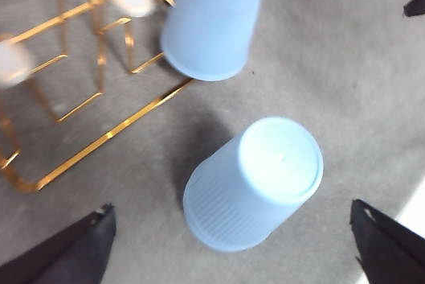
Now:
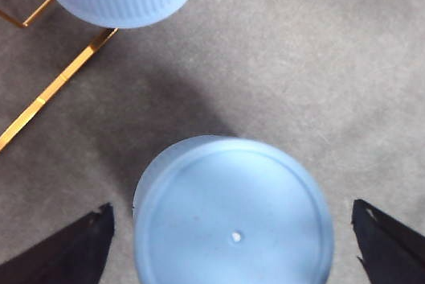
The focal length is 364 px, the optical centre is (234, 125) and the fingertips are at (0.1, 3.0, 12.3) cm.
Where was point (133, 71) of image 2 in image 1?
[191, 111]
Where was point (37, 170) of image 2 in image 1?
[122, 159]
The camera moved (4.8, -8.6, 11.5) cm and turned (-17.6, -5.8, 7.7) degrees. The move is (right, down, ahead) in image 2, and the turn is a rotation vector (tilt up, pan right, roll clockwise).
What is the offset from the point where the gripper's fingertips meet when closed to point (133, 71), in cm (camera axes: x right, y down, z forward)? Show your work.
In image 1: (191, 111)
Lens distortion: small
Without the rotation = (191, 111) rotated by (17.6, 5.8, -7.7) degrees = (217, -1)
Shift in x = 217 - 133 = 84 px
Pixels from centre = 217 - 234 = -17 px
Depth = (focal length * move right - pixels from centre * move ahead) / shift = (364 * 4.8 - (-17) * 11.5) / 84 = (1747.2 - (-195.5)) / 84 = 1942.7 / 84 = 23.1 cm
Right of the camera = (x - centre x) * depth / focal length = (133 - 234) * 23.1 / 364 = -6.4 cm
Down from the camera = (y - centre y) * depth / focal length = (71 - 125) * 23.1 / 364 = -3.4 cm
Offset = (right, down, depth) - fingertips = (-6.4, -3.4, 23.1) - (0.1, 3.0, 12.3) = (-6.5, -6.4, 10.8) cm
Between the fingers? no
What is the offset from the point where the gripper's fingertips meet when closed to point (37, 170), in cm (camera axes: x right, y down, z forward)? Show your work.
In image 1: (122, 159)
Lens distortion: small
Without the rotation = (122, 159) rotated by (17.6, 5.8, -7.7) degrees = (158, 59)
Shift in x = 158 - 37 = 121 px
Pixels from centre = 158 - 234 = -76 px
Depth = (focal length * move right - pixels from centre * move ahead) / shift = (364 * 4.8 - (-76) * 11.5) / 121 = (1747.2 - (-874)) / 121 = 2621.2 / 121 = 21.7 cm
Right of the camera = (x - centre x) * depth / focal length = (37 - 234) * 21.7 / 364 = -11.7 cm
Down from the camera = (y - centre y) * depth / focal length = (170 - 125) * 21.7 / 364 = 2.7 cm
Offset = (right, down, depth) - fingertips = (-11.7, 2.7, 21.7) - (0.1, 3.0, 12.3) = (-11.8, -0.3, 9.4) cm
Between the fingers? no
